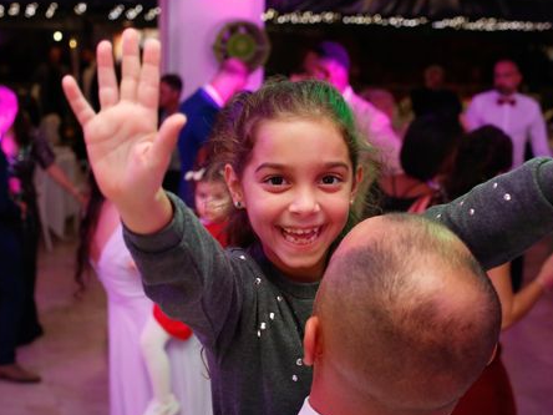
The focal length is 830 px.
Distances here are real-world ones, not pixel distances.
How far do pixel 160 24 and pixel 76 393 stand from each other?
9.87 feet

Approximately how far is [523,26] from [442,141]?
12327 millimetres

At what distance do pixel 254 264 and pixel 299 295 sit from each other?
0.27ft

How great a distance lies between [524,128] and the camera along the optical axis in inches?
219

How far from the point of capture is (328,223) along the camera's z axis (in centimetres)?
124

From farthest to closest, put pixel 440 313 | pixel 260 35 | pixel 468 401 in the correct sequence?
pixel 260 35 → pixel 468 401 → pixel 440 313

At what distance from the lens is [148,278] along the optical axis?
1.02 meters

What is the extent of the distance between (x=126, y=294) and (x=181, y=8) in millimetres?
3549

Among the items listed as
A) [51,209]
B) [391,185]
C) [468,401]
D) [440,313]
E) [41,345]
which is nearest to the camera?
[440,313]

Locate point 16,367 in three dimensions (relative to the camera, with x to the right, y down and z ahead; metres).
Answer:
(-1.30, 0.80, 4.18)

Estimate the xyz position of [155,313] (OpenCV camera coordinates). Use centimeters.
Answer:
(-37, 32, 254)

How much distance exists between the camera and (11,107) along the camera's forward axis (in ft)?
13.0

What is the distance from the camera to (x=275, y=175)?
122cm

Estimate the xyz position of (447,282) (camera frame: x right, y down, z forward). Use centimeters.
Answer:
(17, 8, 86)

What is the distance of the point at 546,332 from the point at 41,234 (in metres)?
4.22

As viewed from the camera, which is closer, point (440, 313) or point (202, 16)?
point (440, 313)

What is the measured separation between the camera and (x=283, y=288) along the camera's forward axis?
127 cm

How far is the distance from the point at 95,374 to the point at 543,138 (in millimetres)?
3234

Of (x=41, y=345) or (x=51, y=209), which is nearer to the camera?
(x=41, y=345)

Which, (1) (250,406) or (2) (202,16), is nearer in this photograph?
(1) (250,406)

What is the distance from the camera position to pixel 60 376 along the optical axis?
14.0 feet

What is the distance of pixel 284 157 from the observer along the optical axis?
3.96 feet

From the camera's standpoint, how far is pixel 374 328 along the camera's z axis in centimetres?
86
